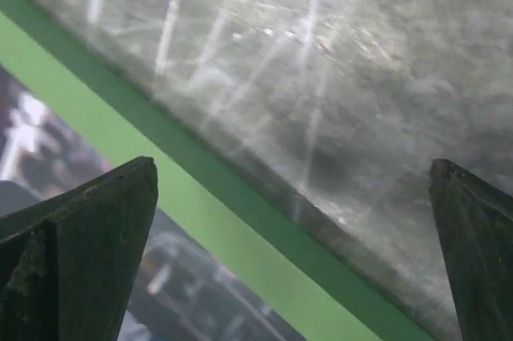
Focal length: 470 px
Q: How far are the fingers' ends from the green strip at pixel (319,295), in millimeters?
A: 46
